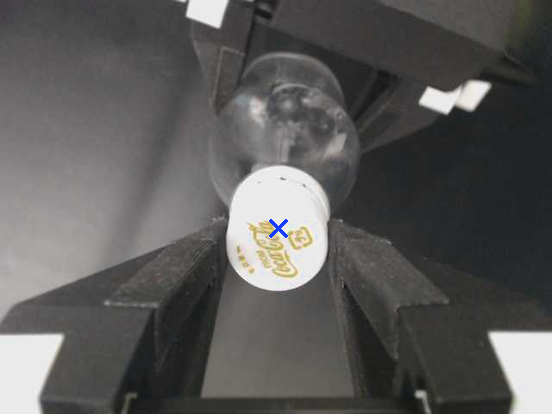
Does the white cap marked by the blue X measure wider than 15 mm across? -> yes
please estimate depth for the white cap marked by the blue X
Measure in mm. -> 151 mm
